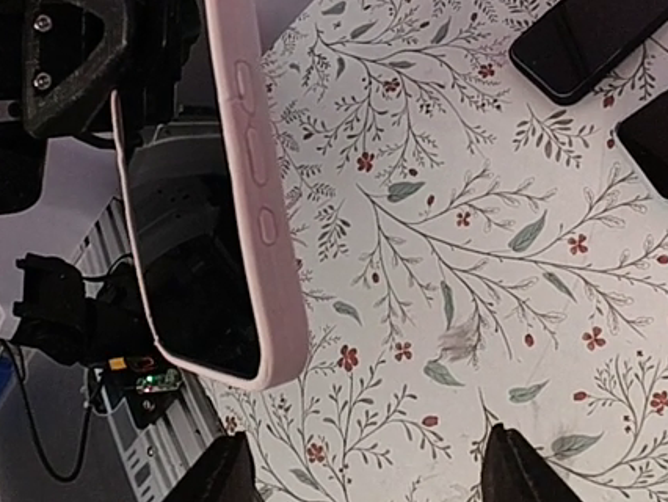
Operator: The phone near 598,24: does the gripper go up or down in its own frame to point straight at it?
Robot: Up
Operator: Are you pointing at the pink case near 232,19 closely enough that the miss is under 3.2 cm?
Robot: No
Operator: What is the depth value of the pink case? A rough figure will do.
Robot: 10 cm
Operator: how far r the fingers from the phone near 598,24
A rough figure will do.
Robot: 37 cm
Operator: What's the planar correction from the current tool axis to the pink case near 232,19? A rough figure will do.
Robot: Left by 3 cm, up by 7 cm
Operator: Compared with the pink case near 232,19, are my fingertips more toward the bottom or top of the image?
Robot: Bottom
